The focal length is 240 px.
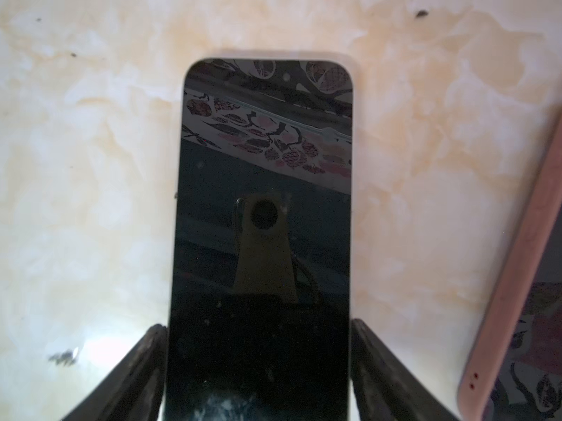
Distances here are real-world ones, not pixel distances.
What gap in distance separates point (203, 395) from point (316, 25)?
0.492 feet

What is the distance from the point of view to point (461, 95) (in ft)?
0.374

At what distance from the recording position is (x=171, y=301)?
8.9 centimetres

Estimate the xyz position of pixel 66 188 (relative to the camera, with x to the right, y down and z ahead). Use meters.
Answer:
(-0.100, -0.009, 0.100)

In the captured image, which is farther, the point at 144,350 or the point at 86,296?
the point at 86,296

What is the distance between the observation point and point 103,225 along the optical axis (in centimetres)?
10.2

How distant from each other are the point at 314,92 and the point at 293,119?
0.014m

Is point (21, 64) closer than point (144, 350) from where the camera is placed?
No

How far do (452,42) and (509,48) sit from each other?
0.085 feet

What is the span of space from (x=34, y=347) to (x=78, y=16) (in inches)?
5.78

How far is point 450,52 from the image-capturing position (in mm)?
113

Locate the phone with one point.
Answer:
[263,182]

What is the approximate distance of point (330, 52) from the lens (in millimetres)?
107

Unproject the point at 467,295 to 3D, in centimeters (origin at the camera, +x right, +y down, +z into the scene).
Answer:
(8.3, 3.6, 11.7)

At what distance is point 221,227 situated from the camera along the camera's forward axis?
0.093 meters

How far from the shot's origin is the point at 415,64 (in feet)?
0.365

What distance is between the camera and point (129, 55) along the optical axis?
10.0 cm
